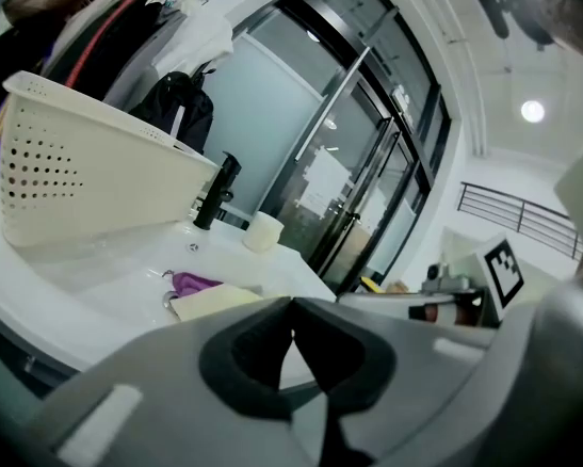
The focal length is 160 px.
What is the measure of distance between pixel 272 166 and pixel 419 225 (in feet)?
9.135

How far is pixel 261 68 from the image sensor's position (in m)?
0.834

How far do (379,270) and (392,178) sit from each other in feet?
5.253

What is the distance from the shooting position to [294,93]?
1014 millimetres

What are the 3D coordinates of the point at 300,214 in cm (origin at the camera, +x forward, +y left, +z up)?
(145.6, -7.9, 17.0)

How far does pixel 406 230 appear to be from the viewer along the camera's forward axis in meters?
2.578

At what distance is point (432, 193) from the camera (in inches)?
93.70

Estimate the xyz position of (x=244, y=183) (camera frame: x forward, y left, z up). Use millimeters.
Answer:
(1175, 364, 381)

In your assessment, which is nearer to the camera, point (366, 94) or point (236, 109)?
point (236, 109)

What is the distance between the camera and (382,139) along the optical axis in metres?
1.460

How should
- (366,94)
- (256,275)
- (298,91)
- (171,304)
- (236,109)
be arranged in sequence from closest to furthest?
(171,304) < (256,275) < (236,109) < (298,91) < (366,94)

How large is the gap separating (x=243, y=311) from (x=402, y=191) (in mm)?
2590

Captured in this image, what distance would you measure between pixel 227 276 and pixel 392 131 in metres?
2.235

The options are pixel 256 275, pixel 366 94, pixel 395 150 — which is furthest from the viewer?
pixel 395 150

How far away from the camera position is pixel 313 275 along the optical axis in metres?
0.501

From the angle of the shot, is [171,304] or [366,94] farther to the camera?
[366,94]

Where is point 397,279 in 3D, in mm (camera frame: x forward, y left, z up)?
(2526, -1845, -848)

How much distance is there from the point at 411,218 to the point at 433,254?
0.736 metres

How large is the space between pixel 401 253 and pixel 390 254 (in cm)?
22.2

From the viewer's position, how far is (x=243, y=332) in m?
0.065

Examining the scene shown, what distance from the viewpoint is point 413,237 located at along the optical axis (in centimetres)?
250.2

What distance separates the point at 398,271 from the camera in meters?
2.554
